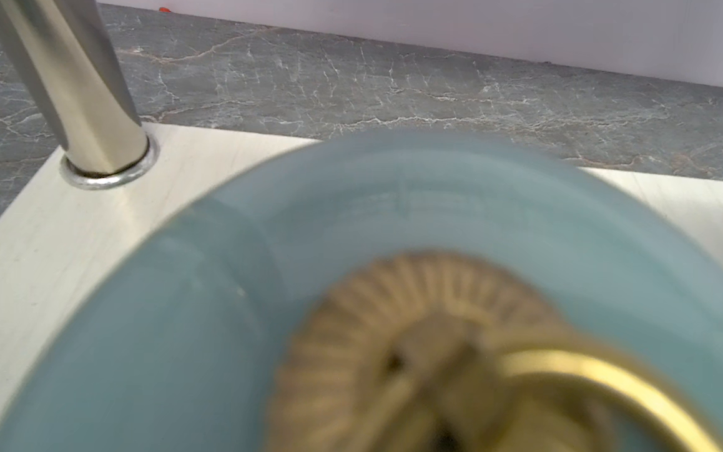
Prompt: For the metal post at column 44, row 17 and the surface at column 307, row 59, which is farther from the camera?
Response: The surface at column 307, row 59

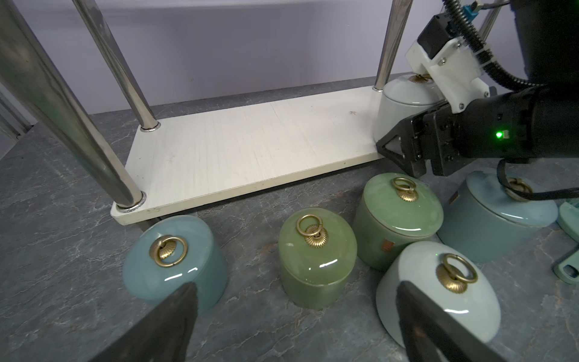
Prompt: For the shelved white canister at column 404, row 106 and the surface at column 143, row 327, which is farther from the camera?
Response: The shelved white canister at column 404, row 106

